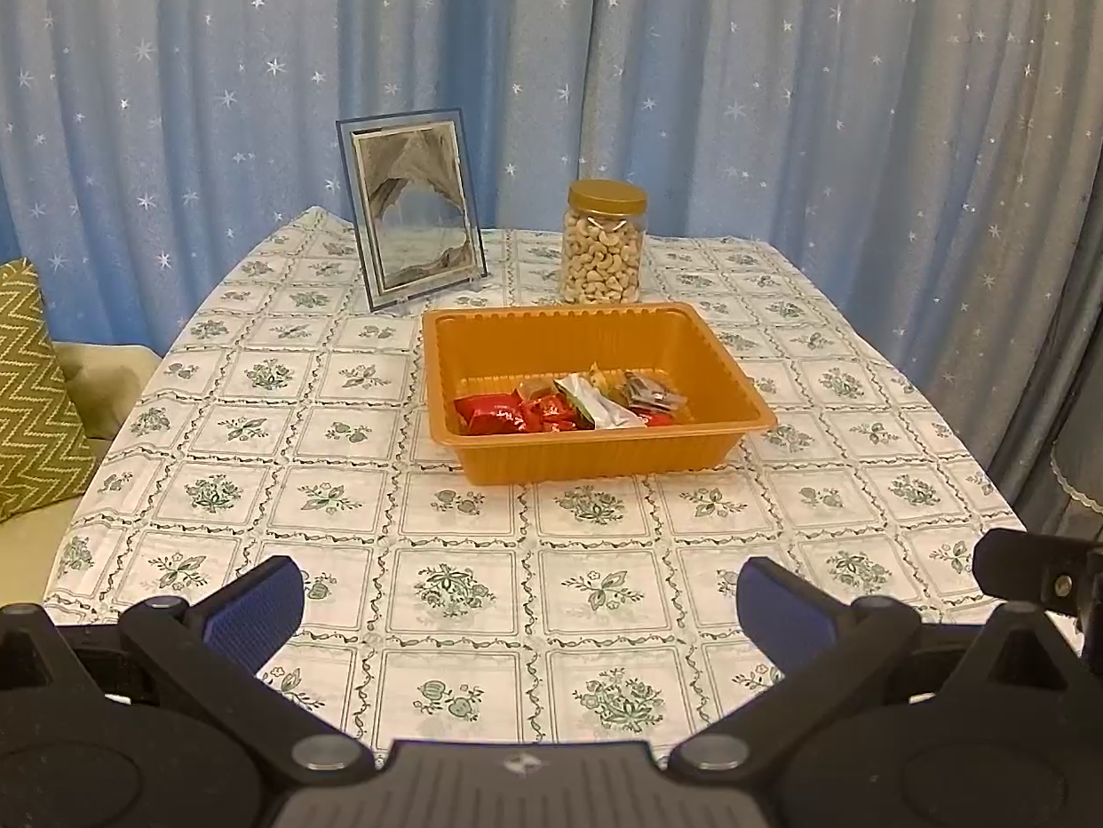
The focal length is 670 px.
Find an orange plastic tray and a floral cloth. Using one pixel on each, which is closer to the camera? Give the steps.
Orange plastic tray: pixel (476, 350), depth ≈ 63.5 cm
Floral cloth: pixel (570, 610), depth ≈ 41.9 cm
Comparison: 41.9 < 63.5
Closer: floral cloth
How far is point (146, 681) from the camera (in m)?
0.079
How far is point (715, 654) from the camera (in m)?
0.387
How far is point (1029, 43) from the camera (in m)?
0.867
